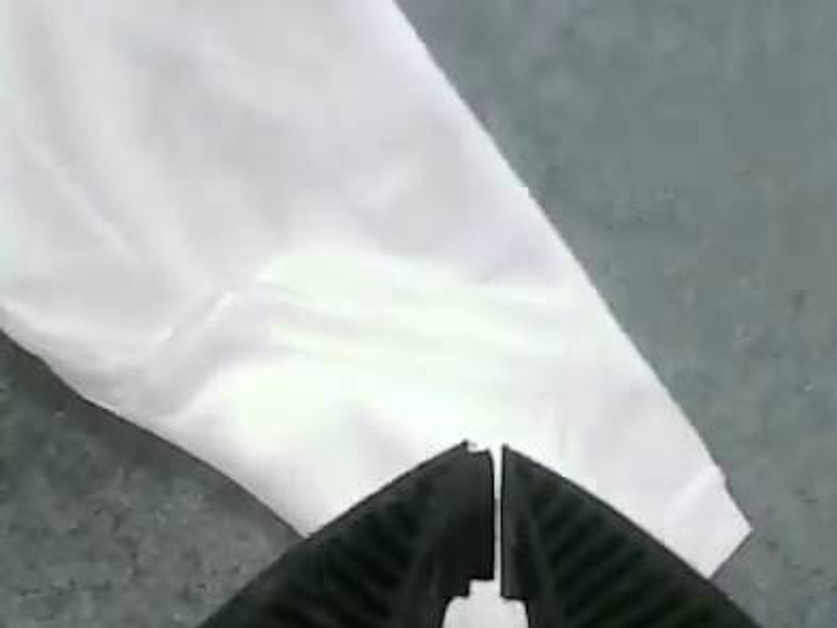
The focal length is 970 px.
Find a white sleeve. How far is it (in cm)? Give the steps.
Location: (182, 145)
Edges: (62, 374), (457, 98)
Size in the image = sqrt((457 - 62)^2 + (374 - 98)^2) = 482 px
Physical size: about 13.8 cm
Distance = focal length * physical size / size in the image = 970 * 13.8 / 482 = 27.8 cm
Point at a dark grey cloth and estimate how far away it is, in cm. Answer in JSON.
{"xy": [782, 79], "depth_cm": 34.3}
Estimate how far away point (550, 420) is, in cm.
31.0
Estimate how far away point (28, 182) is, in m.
0.261
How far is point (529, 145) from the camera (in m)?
0.312
